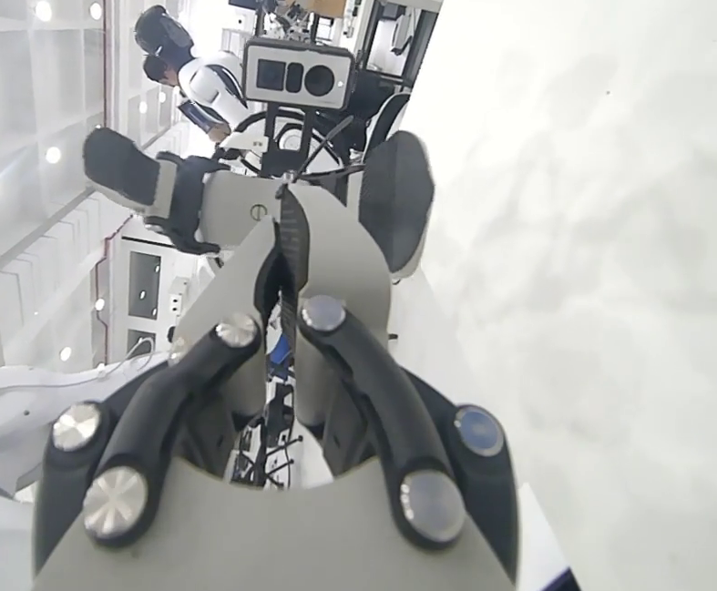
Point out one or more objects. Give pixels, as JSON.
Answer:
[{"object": "zip tie", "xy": [328, 145]}]

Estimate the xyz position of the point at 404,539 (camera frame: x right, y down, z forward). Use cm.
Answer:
(0.6, 3.3, 6.5)

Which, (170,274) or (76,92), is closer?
(76,92)

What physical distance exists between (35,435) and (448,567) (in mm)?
569

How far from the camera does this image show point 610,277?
212mm

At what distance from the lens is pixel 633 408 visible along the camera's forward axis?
0.20m

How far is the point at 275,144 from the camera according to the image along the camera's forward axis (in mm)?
248

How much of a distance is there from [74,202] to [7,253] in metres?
0.91

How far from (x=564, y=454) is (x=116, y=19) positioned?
5704 mm

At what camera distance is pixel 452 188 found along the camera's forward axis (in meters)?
0.38

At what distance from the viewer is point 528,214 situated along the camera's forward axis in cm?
27.2

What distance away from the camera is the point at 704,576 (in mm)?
172

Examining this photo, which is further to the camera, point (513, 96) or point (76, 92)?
point (76, 92)

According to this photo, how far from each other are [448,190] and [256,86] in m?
0.22

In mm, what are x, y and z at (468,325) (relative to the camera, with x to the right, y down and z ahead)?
(81, 19, 335)

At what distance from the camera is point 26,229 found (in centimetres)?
390.5

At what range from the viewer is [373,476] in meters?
0.07
